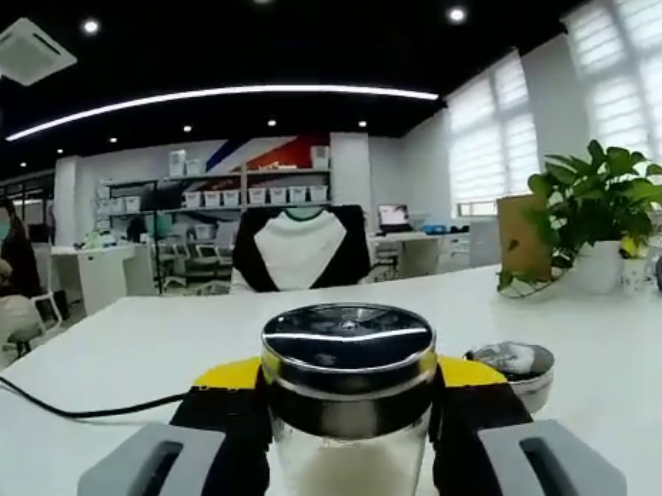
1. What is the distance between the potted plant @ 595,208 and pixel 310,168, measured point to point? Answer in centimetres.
About 468 centimetres, straight-line.
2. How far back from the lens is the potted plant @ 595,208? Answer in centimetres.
Maybe 47 centimetres.
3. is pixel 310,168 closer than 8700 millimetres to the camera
Yes.
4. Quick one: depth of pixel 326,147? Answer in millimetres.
Maybe 4956 millimetres.
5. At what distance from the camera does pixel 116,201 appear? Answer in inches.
Pixel 116,201 sits about 166 inches away.
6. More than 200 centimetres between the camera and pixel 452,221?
Yes.
